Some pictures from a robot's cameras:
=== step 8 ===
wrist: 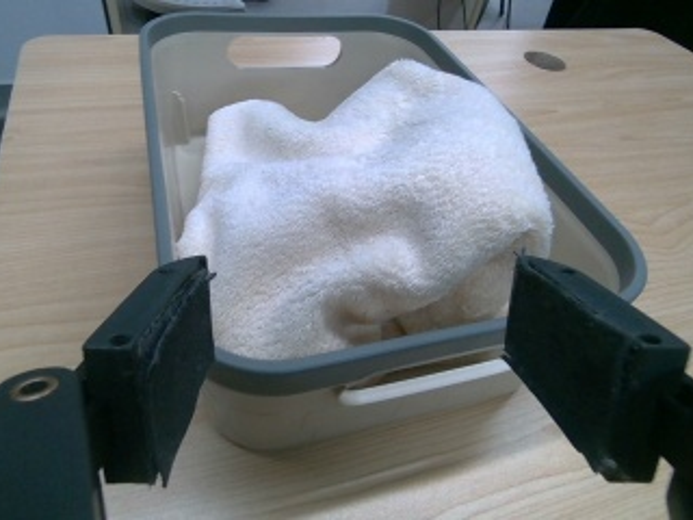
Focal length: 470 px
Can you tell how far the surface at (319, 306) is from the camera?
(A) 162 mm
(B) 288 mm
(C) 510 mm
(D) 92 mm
A
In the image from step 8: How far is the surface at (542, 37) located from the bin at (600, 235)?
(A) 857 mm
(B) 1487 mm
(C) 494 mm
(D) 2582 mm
C
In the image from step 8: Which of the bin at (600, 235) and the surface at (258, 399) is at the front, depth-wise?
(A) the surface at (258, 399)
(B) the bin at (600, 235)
A
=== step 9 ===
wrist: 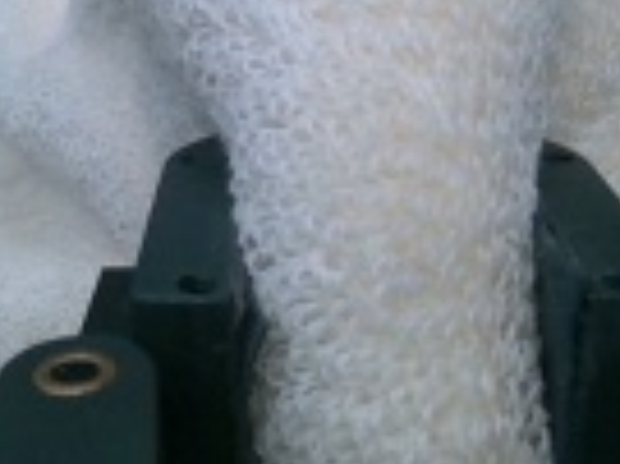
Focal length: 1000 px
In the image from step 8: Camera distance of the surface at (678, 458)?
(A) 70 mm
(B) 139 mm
A
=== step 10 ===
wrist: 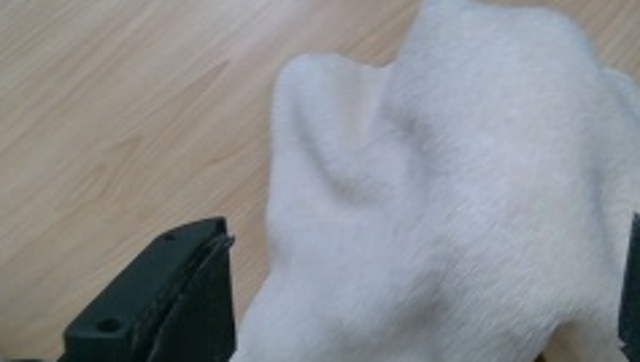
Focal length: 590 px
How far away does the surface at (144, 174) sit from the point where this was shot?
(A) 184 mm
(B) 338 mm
B
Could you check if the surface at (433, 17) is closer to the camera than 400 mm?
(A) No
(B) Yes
B
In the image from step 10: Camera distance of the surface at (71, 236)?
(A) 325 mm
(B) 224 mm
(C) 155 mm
A
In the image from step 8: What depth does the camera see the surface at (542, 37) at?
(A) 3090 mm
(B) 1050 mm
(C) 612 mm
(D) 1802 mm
C
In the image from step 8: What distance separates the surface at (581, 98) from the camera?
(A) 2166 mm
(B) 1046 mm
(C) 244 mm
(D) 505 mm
D
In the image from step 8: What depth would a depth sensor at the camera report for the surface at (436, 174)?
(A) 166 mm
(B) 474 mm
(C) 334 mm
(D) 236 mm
A
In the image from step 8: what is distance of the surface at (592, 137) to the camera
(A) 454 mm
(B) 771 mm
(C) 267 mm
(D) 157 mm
A
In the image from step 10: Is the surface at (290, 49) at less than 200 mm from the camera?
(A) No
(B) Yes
A
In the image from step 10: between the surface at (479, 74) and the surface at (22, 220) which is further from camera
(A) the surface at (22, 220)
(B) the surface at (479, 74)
A
